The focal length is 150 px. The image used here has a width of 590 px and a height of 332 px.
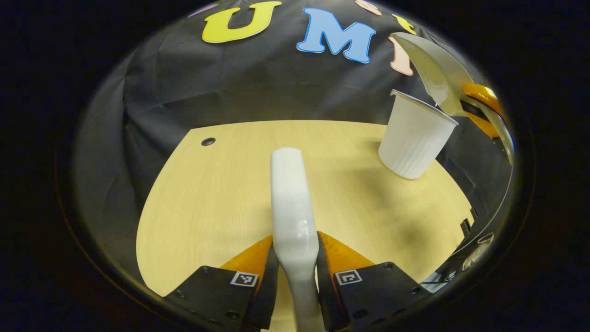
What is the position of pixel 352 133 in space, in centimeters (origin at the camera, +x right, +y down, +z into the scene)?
(25.8, -17.5, 60.7)

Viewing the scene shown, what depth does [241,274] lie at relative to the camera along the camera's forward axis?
0.064 m

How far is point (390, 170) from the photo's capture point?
42.3cm

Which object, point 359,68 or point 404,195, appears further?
point 359,68

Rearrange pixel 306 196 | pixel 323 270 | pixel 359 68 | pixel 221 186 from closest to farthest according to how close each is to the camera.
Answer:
1. pixel 323 270
2. pixel 306 196
3. pixel 221 186
4. pixel 359 68

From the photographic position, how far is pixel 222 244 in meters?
0.218

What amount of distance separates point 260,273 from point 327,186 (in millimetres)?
308

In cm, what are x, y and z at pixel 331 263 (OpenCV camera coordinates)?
(2.7, 7.8, 8.3)

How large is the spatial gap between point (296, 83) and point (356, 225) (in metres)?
0.645

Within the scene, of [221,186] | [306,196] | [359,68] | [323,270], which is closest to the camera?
[323,270]

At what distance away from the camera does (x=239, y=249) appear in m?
0.217

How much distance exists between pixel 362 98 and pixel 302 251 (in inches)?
31.82

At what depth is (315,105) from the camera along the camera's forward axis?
637mm

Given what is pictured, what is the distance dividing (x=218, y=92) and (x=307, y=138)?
468 millimetres

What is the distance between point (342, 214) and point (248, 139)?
42.2 centimetres

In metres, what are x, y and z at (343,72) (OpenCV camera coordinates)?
(0.238, -0.529, 0.545)

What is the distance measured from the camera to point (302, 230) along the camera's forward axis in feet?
0.362

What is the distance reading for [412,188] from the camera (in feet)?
1.188

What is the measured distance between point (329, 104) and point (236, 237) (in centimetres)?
70.2

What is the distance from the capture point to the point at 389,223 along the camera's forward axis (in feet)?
0.903

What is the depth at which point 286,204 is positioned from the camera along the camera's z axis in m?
0.124

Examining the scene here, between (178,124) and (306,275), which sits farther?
(178,124)

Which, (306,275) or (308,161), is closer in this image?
(306,275)
